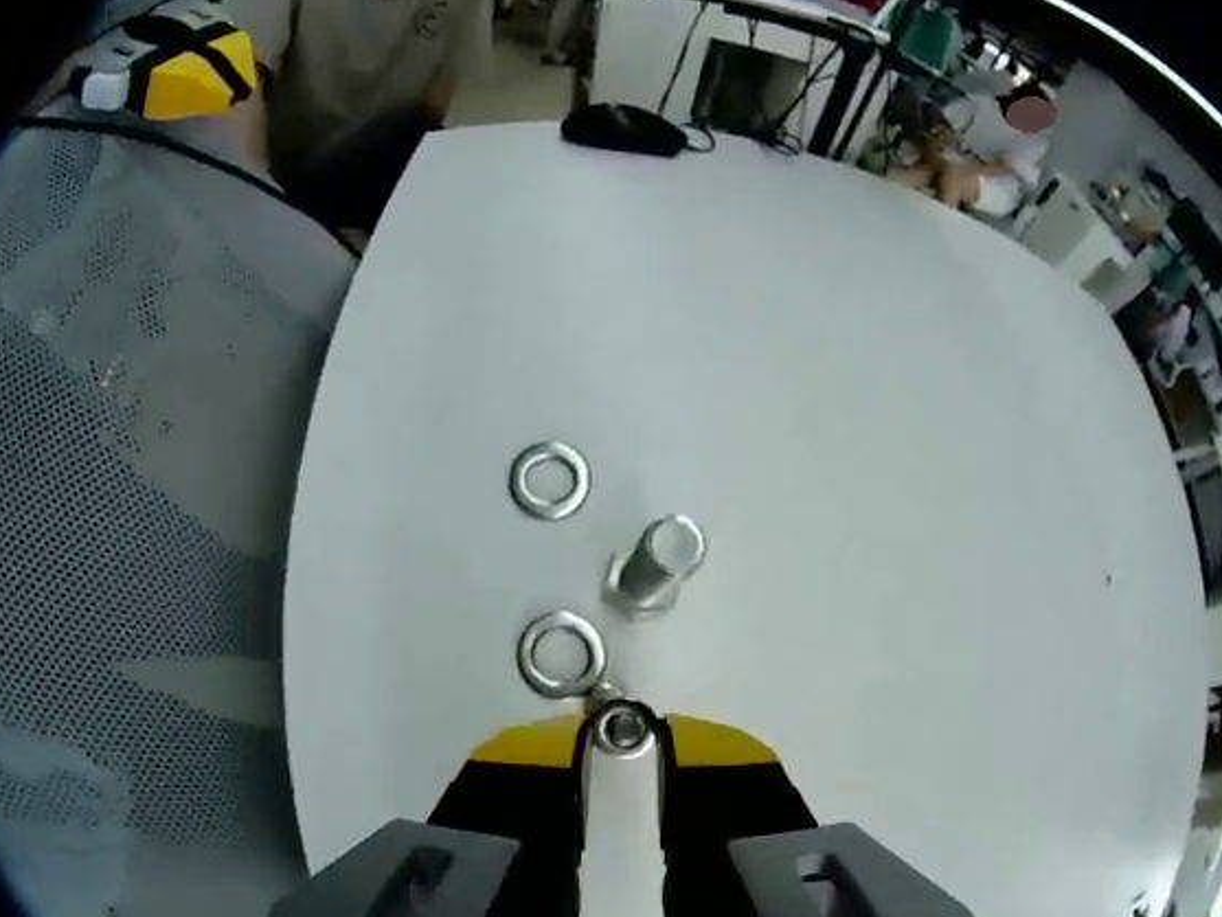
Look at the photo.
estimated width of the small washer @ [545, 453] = 3.5 centimetres
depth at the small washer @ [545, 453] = 21.0 centimetres
